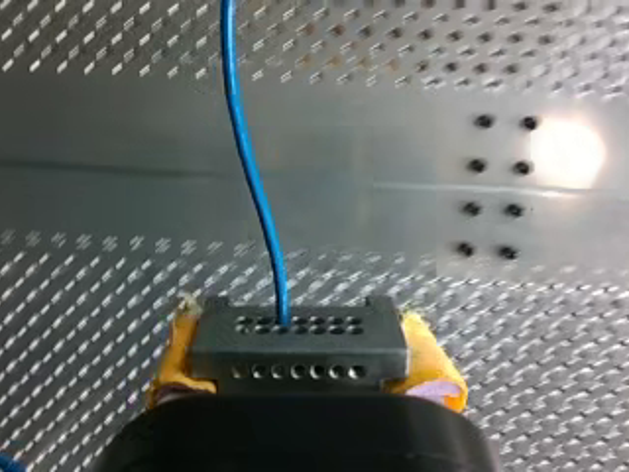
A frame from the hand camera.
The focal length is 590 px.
The camera is separated from the spot at pixel (x=545, y=201) by 428 mm.
The camera is separated from the spot at pixel (x=132, y=356) by 462 mm.
The camera is separated from the spot at pixel (x=111, y=339) by 460 mm.
The camera is separated from the spot at pixel (x=79, y=386) by 469 mm.
The camera is separated from the spot at pixel (x=0, y=30) by 413 mm.
The camera is separated from the spot at pixel (x=596, y=325) by 446 mm.
In this image, the depth of the spot at pixel (x=576, y=417) is roughly 463 mm.
